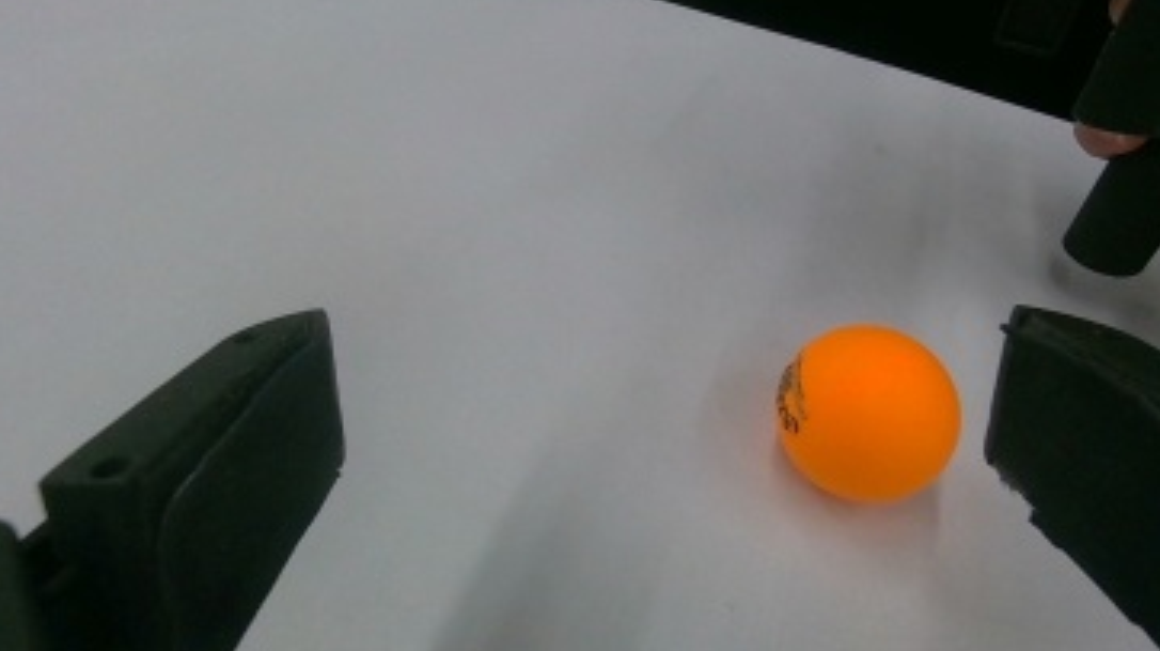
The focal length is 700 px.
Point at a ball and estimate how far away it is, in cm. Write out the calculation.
Position in the image: (873, 408)
Opposite edges: (777, 413), (959, 413)
Size in the image = 959 - 777 = 182 px
True size ≈ 3.8 cm
Distance = focal length · true size / size in the image = 700 · 3.8 / 182 = 14.6 cm
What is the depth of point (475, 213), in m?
0.229
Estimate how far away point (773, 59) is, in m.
0.337
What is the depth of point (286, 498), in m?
0.076
